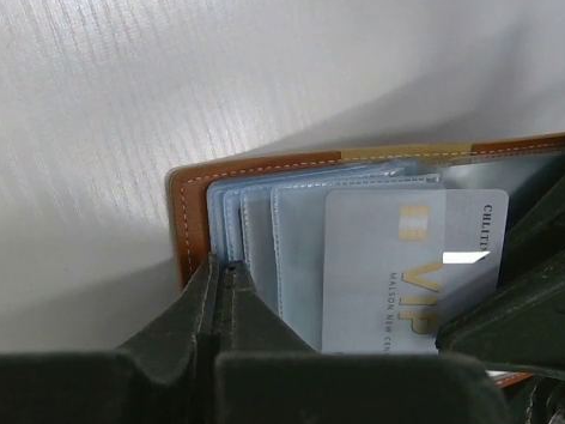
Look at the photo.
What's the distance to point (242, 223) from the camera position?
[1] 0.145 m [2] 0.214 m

[1]

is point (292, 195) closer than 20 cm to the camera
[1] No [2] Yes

[2]

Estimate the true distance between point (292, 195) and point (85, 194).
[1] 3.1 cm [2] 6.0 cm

[2]

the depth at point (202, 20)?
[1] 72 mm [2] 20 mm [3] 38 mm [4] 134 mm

[4]

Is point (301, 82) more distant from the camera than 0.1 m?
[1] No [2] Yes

[2]

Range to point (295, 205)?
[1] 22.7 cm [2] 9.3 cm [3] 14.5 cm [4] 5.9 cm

[3]

